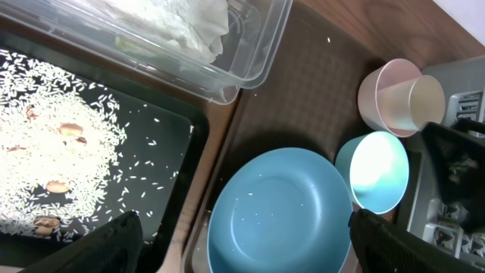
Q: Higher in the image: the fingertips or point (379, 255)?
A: the fingertips
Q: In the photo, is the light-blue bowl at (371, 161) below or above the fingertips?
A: above
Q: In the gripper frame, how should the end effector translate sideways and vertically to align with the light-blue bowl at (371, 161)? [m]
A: right: 0.204 and down: 0.136
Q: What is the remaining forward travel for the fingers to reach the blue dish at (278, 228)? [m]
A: 0.176
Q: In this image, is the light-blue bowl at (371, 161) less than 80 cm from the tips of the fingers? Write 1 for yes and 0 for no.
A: 1
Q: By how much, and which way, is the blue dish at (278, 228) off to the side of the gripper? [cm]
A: right: 4.7
